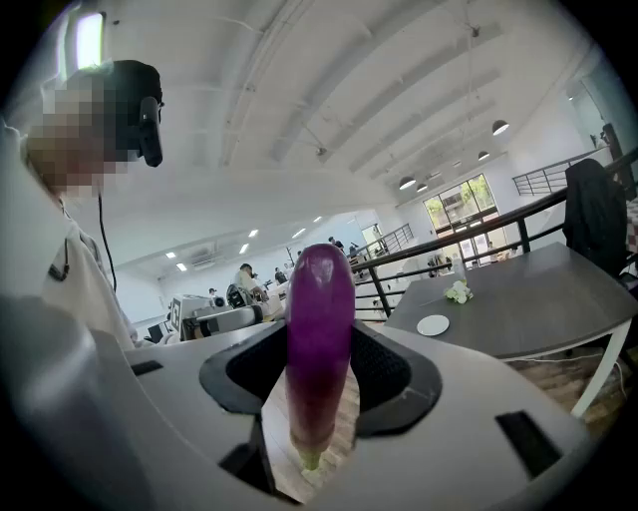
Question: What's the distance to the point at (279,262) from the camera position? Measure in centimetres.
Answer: The point at (279,262) appears at a camera distance of 624.6cm.

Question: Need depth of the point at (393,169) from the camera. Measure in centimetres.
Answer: The point at (393,169) sits 499.3cm from the camera.

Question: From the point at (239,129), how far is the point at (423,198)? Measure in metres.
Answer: From the point at (239,129) to the point at (423,198) it is 7.386m.

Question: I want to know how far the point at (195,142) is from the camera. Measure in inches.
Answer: The point at (195,142) is at a depth of 60.5in.

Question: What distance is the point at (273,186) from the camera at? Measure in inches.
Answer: The point at (273,186) has a depth from the camera of 112.1in.

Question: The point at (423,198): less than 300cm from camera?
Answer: nope

